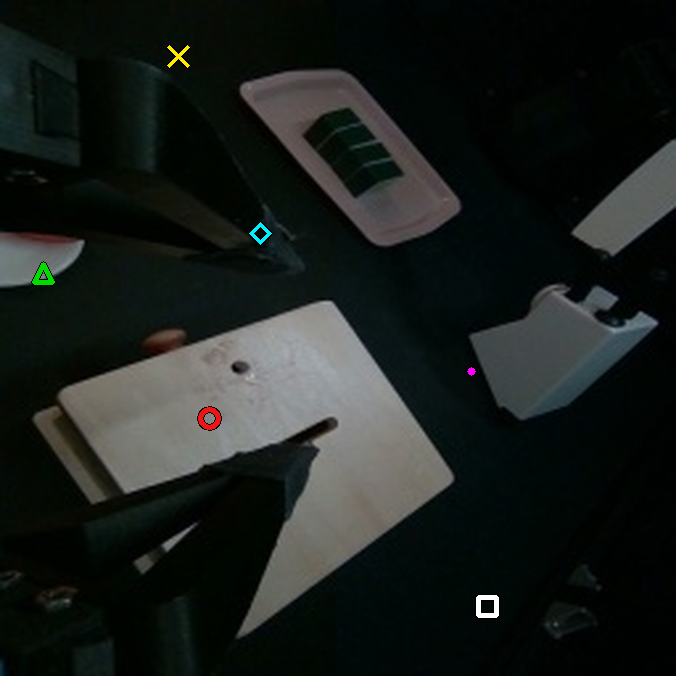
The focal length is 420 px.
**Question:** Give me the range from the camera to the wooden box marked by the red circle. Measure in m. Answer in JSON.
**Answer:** {"answer_m": 0.239}

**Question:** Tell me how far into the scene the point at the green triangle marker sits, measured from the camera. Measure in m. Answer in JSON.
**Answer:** {"answer_m": 0.311}

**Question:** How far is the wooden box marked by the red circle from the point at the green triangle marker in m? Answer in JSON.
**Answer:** {"answer_m": 0.163}

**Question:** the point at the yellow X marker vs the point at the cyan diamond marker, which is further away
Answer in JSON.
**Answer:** {"answer": "point at the yellow X marker"}

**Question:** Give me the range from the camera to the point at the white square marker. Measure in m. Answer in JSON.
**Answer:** {"answer_m": 0.405}

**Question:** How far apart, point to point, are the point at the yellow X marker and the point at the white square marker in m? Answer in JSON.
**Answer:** {"answer_m": 0.606}

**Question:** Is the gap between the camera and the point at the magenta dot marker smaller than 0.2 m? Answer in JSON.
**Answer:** {"answer": false}

